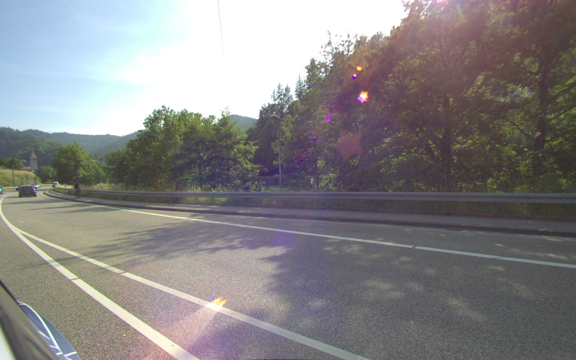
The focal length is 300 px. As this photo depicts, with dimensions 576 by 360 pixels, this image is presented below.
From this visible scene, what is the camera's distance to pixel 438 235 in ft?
27.3

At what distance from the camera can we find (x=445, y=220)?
10.2 meters

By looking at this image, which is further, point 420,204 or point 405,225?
point 420,204

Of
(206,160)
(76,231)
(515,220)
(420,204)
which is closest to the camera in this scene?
(515,220)

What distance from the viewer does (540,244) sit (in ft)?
23.0

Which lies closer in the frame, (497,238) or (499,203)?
(497,238)

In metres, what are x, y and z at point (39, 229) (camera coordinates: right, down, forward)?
(-8.68, 1.77, 10.66)

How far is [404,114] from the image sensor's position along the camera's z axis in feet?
48.1

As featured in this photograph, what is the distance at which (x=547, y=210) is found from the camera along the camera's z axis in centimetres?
924

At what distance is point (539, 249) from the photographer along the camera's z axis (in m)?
6.51

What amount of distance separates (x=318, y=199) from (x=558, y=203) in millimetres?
8325

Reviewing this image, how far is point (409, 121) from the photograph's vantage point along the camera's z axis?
531 inches

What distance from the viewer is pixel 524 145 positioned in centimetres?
1878

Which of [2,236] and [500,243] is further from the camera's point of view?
[2,236]

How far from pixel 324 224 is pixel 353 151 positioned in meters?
5.62

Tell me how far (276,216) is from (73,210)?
1387 centimetres

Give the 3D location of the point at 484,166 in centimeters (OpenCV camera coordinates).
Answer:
(896, -54, 1337)

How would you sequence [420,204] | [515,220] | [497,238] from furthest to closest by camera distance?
[420,204], [515,220], [497,238]

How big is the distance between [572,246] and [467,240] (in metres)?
1.98

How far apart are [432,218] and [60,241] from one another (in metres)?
11.7

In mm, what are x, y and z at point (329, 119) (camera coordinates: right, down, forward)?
(3255, -4101, 21147)

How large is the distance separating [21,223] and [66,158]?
7662 centimetres

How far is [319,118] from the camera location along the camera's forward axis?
2076 centimetres
